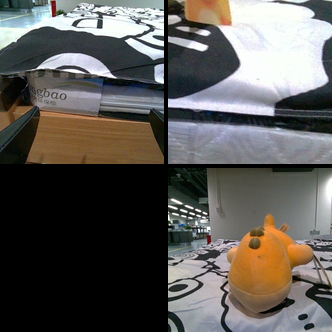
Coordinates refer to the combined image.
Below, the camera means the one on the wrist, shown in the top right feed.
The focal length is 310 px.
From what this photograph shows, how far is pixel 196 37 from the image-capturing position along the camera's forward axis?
239 millimetres

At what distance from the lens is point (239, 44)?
0.770ft

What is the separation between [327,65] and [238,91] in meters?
0.064

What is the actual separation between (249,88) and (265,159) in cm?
5.4

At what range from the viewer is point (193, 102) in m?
0.205

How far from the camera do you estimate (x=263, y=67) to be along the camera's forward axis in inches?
8.35

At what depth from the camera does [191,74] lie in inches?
8.13

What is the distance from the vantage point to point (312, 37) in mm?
251

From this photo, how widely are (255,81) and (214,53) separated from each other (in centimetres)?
4.1

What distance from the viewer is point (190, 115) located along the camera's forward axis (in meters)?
0.208

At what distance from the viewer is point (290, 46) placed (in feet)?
0.778

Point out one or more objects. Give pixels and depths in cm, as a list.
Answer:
- mattress (279, 154): 21.1 cm

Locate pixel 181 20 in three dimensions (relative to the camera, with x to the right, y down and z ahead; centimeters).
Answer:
(-5.9, -5.3, 26.9)

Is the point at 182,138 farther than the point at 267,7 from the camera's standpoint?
No

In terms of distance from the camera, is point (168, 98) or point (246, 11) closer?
point (168, 98)

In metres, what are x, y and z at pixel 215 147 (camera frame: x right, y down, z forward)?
(-0.025, 0.047, 0.216)

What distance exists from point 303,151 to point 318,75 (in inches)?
2.01
